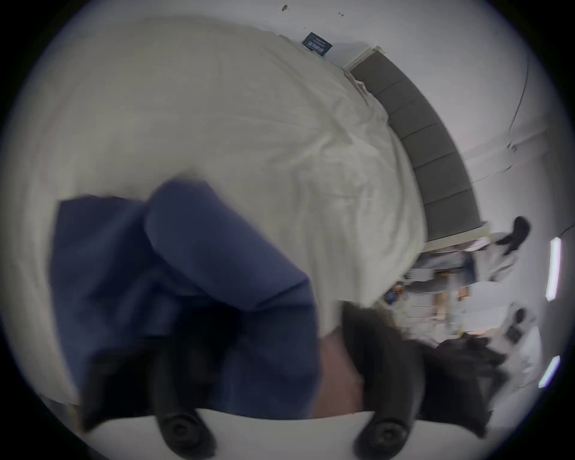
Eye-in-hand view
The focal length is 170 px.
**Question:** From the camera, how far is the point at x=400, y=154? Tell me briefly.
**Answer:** Looks like 0.571 metres.

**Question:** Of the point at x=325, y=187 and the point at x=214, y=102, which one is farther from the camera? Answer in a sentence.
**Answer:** The point at x=325, y=187 sits farther back.

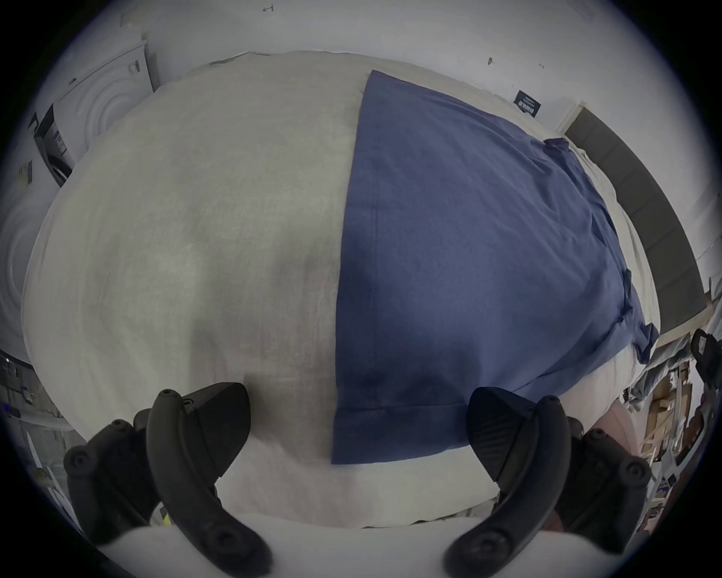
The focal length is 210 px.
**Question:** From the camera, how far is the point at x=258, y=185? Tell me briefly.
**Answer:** Looks like 0.127 metres.

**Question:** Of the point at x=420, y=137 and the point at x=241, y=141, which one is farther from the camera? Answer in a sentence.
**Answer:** The point at x=420, y=137 sits farther back.

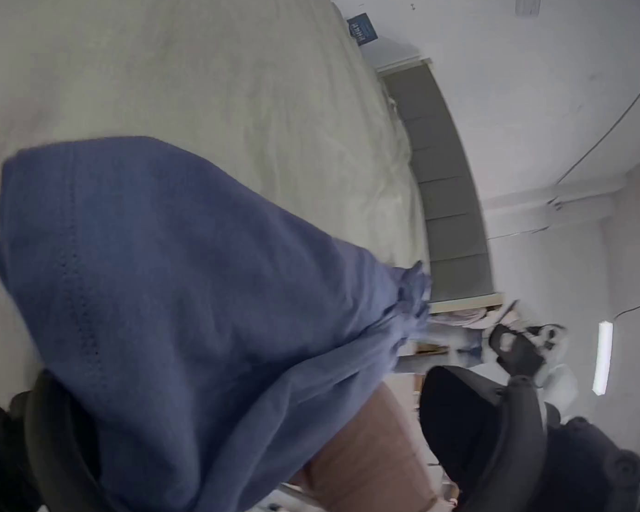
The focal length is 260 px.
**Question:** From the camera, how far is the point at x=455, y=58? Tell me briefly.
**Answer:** Looks like 1.062 metres.

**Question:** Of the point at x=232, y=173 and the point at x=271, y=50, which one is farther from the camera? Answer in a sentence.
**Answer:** The point at x=271, y=50 sits farther back.

